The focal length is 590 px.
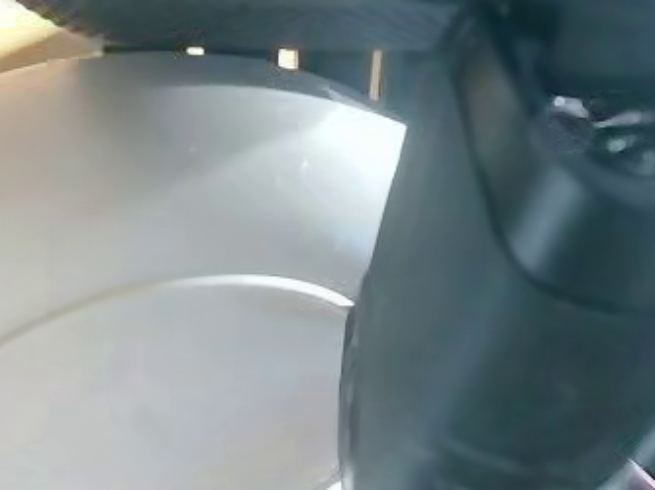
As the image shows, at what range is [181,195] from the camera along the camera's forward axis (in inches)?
3.08

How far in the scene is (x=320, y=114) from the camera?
0.266 ft

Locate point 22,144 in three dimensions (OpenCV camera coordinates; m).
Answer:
(-0.042, -0.014, 0.080)

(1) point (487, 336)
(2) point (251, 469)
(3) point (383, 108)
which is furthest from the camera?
(2) point (251, 469)

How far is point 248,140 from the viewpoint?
0.260ft

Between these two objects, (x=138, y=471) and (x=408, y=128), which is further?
(x=138, y=471)

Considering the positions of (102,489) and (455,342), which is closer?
(455,342)

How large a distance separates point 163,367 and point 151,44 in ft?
0.157

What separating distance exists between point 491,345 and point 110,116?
5.5 cm

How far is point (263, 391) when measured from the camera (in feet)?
0.333

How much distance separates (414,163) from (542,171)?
0.013 m

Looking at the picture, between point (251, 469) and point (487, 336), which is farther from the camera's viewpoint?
point (251, 469)

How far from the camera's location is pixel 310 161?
8.1cm

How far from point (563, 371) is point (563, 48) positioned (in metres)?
0.033

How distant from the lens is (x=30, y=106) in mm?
81

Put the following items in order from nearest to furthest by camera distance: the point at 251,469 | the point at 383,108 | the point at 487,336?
1. the point at 487,336
2. the point at 383,108
3. the point at 251,469

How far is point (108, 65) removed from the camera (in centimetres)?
7.7

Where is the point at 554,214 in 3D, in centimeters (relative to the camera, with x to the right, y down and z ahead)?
(2.0, -0.3, 5.3)

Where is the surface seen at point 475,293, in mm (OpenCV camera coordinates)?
(15, 5, 59)

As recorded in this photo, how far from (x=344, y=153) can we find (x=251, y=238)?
0.017 metres

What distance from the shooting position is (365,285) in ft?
0.236

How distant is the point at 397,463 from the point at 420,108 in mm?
44

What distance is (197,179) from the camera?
0.258 feet
